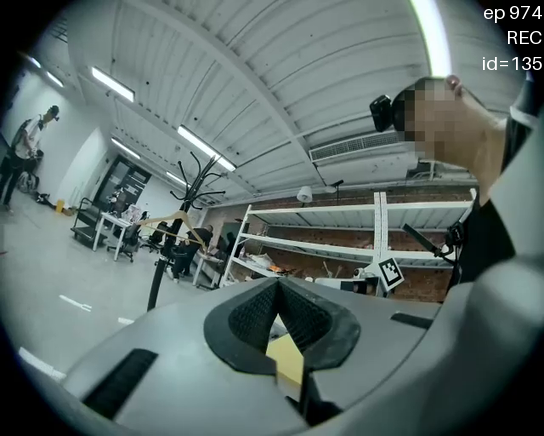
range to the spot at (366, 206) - 3.6 feet
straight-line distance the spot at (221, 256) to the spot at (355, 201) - 10.4 feet
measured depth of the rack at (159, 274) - 1.9 feet
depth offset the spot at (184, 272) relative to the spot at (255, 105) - 4.8 feet
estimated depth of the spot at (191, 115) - 5.5 feet
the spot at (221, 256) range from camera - 10.1 feet
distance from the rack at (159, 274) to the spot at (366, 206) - 5.6 feet
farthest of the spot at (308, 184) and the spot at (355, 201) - the spot at (308, 184)
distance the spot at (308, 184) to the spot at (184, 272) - 12.5 feet
